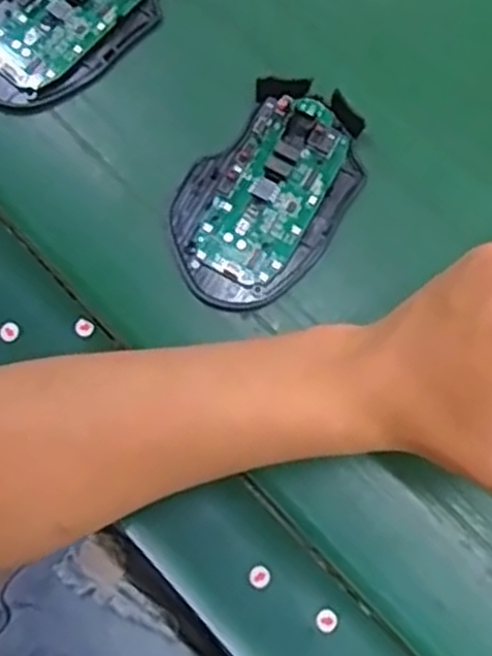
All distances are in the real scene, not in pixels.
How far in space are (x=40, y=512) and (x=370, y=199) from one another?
0.202 metres

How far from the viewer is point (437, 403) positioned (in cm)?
29.4

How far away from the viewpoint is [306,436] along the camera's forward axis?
12.51 inches

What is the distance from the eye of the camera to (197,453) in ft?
1.061

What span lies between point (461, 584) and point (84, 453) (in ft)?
0.555

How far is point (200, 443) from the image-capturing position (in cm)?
32.0

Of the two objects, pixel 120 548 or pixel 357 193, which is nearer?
pixel 357 193

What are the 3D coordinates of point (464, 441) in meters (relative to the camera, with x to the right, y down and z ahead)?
(0.076, 0.038, 0.293)

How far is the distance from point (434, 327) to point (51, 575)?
37.5cm

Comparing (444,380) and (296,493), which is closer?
(444,380)

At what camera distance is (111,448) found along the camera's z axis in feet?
1.046

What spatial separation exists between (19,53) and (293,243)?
17.2 centimetres

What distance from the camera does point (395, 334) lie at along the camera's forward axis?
1.012 ft

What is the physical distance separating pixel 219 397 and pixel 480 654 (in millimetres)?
159

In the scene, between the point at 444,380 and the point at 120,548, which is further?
the point at 120,548

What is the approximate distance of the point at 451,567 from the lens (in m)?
0.366

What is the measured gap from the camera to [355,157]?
394mm

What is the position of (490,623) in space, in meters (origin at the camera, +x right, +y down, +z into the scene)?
(0.102, 0.121, 0.363)

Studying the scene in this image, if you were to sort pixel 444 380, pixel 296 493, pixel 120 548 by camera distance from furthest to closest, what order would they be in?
pixel 120 548
pixel 296 493
pixel 444 380

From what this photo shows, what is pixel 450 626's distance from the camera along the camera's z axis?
36.6 centimetres

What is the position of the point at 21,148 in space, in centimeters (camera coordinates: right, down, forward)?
(-11.5, -9.2, 41.1)

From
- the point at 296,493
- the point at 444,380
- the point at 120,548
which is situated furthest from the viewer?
the point at 120,548

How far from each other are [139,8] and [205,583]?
27.9 centimetres
